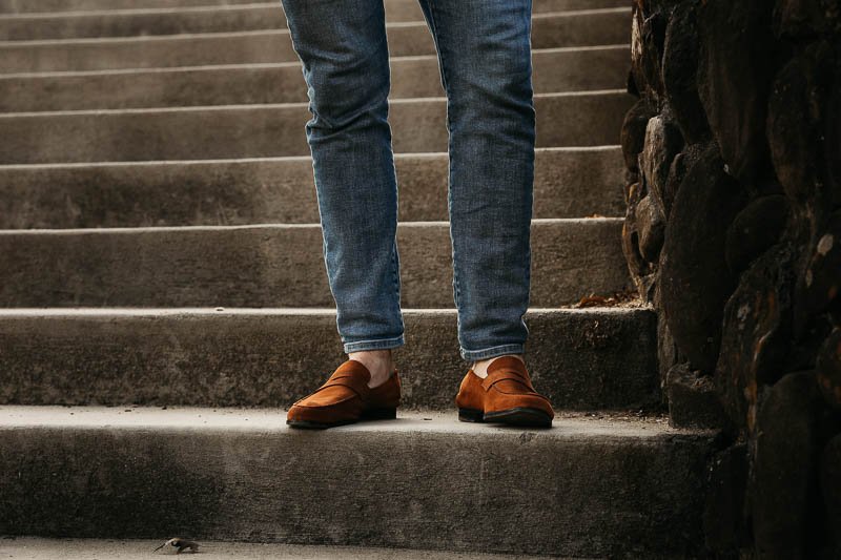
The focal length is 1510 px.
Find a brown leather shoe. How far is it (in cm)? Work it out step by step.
Pixel: (347, 399)
Edges: (286, 416), (400, 386)
Size in pixels = sqrt((400 - 286)**2 + (416 - 386)**2) = 118 px
True size ~ 21.7 cm
Distance from the camera = focal length * true size / size in pixels = 1510 * 21.7 / 118 = 277.7 cm
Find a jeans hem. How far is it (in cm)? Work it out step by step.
Pixel: (492, 352)
Edges: (462, 356), (525, 347)
Size in pixels = sqrt((525 - 462)**2 + (356 - 347)**2) = 64 px
True size ~ 11.6 cm
Distance from the camera = focal length * true size / size in pixels = 1510 * 11.6 / 64 = 273.7 cm
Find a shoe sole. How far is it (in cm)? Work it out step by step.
Pixel: (345, 422)
Edges: (286, 424), (396, 413)
Size in pixels = sqrt((396 - 286)**2 + (424 - 413)**2) = 111 px
True size ~ 21.0 cm
Distance from the camera = focal length * true size / size in pixels = 1510 * 21.0 / 111 = 285.7 cm
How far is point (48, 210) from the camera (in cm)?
396.7
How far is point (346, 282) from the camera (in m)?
2.806
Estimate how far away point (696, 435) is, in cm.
259.1
